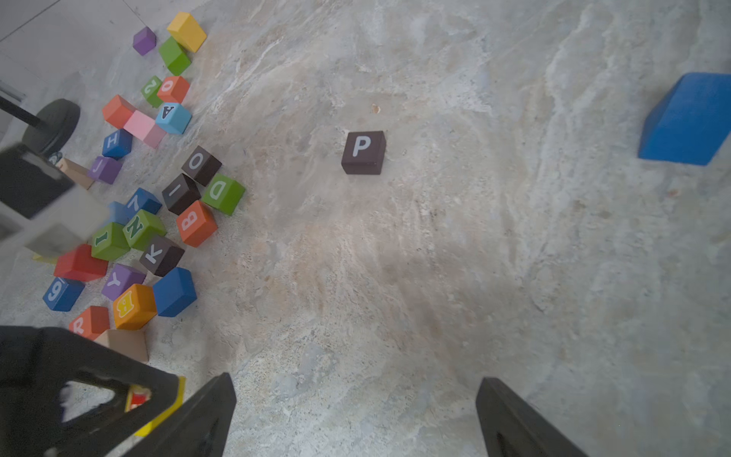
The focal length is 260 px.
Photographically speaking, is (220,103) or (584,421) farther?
(220,103)

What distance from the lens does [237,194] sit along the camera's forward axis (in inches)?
9.94

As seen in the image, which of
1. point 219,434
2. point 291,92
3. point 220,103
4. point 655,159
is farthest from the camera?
point 220,103

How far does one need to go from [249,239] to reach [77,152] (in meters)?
0.402

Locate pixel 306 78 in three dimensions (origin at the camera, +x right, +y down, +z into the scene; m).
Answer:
(-0.053, -0.167, 0.280)

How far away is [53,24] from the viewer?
1.561ft

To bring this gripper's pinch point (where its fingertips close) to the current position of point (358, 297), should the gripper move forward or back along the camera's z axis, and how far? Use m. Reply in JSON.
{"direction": "forward", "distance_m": 0.092}

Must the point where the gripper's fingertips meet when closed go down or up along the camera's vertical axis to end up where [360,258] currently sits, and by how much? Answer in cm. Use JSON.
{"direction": "up", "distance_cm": 3.9}

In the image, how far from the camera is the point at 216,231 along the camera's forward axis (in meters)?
0.256

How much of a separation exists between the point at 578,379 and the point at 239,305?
23.4 centimetres

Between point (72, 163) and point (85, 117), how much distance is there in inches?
5.91

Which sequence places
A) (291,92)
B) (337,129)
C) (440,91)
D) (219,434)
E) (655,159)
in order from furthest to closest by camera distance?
1. (291,92)
2. (337,129)
3. (440,91)
4. (655,159)
5. (219,434)

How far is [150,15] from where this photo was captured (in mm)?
463

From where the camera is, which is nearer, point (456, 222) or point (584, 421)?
point (584, 421)

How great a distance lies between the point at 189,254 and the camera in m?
0.258

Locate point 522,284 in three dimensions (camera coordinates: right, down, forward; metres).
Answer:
(0.103, 0.024, 0.157)

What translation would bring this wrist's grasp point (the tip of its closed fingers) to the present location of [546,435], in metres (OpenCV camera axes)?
(0.050, -0.004, -0.028)

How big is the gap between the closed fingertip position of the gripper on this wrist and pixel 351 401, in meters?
0.086

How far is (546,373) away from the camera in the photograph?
140mm

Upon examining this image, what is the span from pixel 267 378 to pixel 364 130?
0.678 feet

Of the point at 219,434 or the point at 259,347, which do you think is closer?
the point at 219,434

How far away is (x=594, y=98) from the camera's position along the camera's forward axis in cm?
17.5

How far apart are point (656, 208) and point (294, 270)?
0.235 meters

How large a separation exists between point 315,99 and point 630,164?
0.254m

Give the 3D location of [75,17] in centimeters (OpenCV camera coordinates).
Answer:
(-50.8, -38.4, 46.8)

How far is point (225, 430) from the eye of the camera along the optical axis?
0.279 feet

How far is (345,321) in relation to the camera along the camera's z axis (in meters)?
0.185
